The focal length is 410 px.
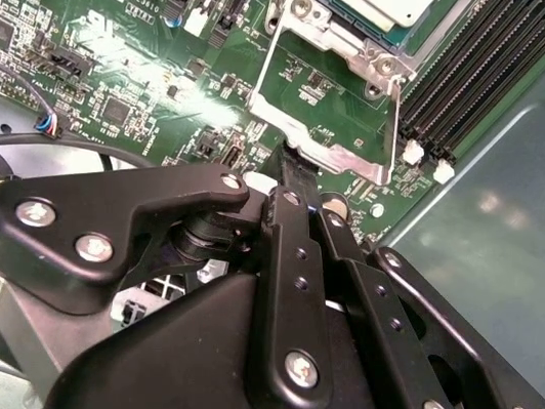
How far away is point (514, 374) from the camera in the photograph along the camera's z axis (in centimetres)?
9.6

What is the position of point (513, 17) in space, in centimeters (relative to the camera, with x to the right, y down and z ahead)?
(10.4, -8.1, 17.5)

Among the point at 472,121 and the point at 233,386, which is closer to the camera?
the point at 233,386

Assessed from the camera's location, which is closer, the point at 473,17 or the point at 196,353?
the point at 196,353

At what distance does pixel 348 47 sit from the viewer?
0.175 meters

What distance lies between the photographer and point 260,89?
19.1 centimetres

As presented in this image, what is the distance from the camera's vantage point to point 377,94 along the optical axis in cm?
19.3

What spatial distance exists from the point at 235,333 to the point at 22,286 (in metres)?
0.037

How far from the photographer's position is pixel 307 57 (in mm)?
184

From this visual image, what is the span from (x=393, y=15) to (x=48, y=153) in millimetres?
188

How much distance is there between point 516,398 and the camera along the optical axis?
88mm

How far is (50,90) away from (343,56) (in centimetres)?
13.8

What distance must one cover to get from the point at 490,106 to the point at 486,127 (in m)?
0.012

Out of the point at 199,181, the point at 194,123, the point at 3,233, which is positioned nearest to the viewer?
the point at 3,233

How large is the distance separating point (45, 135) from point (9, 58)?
37 mm

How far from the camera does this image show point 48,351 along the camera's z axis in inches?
2.37

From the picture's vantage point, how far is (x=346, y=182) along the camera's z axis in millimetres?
221

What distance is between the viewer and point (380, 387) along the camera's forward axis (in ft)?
0.245

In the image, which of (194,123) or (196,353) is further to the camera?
(194,123)

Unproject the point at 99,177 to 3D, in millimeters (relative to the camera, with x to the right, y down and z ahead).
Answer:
(-38, -6, 87)

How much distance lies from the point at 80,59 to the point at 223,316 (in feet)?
0.514

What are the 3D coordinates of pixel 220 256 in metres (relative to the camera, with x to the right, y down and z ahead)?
(-0.015, 0.015, 0.115)

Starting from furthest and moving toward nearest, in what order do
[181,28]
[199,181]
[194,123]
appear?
1. [194,123]
2. [181,28]
3. [199,181]
